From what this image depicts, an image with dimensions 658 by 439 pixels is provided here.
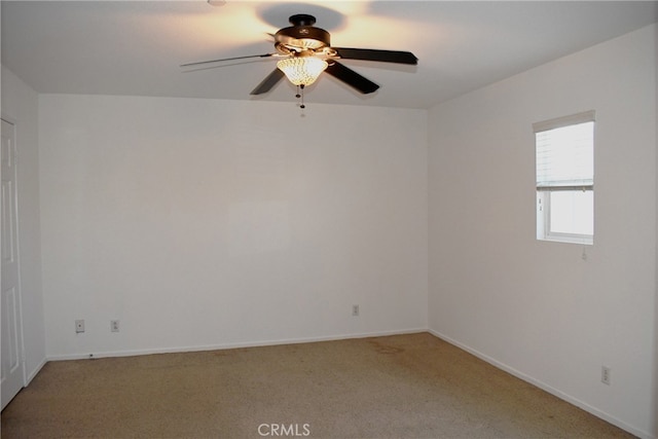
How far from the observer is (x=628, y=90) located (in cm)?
269

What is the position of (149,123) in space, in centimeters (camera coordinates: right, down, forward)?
(-168, -90, 419)

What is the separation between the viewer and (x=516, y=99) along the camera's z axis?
3588mm

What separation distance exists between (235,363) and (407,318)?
194cm

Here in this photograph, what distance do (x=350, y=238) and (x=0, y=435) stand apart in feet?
10.5

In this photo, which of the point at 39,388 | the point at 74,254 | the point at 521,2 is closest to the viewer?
the point at 521,2

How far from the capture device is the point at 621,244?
9.02 feet

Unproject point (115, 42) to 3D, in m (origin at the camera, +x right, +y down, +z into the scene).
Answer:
(-1.31, -1.09, 2.75)

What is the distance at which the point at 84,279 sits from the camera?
4109 millimetres

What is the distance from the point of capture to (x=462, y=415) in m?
2.97

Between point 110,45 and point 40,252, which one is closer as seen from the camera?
point 110,45

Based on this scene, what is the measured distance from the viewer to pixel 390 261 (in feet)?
15.9

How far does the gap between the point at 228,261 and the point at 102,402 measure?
163 cm

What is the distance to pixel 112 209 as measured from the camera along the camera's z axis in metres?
4.14

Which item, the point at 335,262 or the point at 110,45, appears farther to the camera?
the point at 335,262

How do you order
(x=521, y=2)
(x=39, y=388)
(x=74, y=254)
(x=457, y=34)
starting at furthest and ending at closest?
(x=74, y=254), (x=39, y=388), (x=457, y=34), (x=521, y=2)

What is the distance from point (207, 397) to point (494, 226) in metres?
2.71

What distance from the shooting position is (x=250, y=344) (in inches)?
176

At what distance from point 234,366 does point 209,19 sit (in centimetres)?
281

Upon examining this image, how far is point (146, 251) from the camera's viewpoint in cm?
422

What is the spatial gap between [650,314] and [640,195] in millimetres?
690

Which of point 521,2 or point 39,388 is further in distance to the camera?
point 39,388

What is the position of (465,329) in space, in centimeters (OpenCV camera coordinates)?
(131, 106, 431)
